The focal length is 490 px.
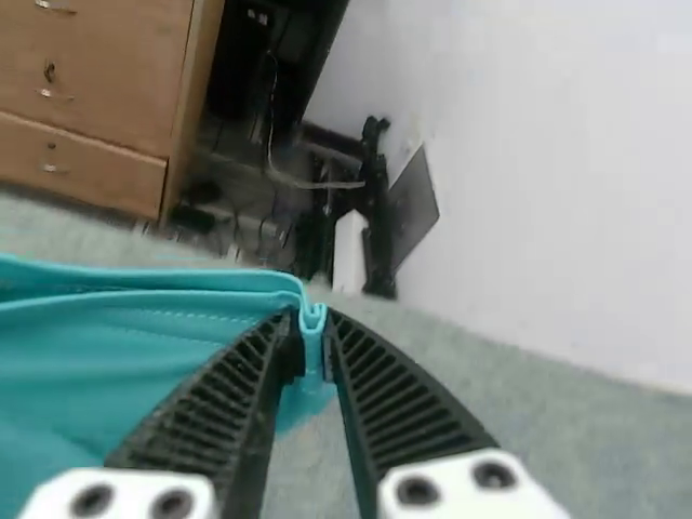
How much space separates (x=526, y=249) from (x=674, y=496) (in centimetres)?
49.0

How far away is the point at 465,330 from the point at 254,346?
33.4 cm

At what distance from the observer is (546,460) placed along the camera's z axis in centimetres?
37.0

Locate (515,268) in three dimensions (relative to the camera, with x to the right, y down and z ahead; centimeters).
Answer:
(30.2, 2.7, 85.1)

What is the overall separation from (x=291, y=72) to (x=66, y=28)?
0.770 metres

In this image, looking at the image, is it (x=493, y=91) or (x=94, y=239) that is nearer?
(x=94, y=239)

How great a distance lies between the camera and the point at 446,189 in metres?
1.138

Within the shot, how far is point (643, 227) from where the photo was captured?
64.2cm

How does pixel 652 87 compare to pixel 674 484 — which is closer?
pixel 674 484

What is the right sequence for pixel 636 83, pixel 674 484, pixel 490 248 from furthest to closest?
1. pixel 490 248
2. pixel 636 83
3. pixel 674 484

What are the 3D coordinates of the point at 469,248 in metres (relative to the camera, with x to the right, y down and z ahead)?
(0.261, -0.010, 0.990)

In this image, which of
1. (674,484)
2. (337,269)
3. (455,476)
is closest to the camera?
(455,476)

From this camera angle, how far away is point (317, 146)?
1.641 m

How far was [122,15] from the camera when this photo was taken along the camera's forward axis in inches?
35.07

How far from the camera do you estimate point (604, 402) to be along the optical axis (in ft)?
1.422

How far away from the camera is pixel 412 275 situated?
1178 millimetres

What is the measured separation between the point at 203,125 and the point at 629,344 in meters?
1.351

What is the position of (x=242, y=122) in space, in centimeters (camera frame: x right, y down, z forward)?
(-32.8, -43.8, 165.3)

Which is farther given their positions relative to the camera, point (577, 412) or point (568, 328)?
point (568, 328)

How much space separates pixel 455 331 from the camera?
16.33 inches

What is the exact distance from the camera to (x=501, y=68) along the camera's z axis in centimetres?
104.7

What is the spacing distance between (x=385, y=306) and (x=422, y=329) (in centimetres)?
3.5

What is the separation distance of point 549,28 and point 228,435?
3.397ft
